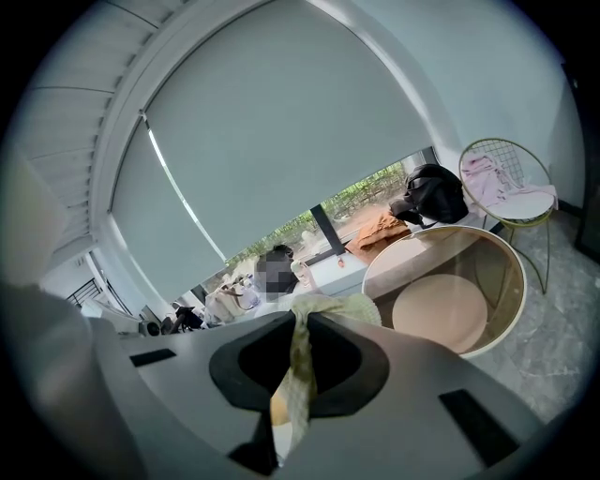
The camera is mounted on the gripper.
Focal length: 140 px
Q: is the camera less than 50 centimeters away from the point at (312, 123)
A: No
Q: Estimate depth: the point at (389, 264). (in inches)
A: 25.4
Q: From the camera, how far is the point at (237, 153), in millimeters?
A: 766
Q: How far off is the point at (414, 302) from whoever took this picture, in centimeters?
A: 56.1
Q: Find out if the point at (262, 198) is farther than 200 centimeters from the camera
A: No
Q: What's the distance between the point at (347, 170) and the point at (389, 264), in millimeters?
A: 568
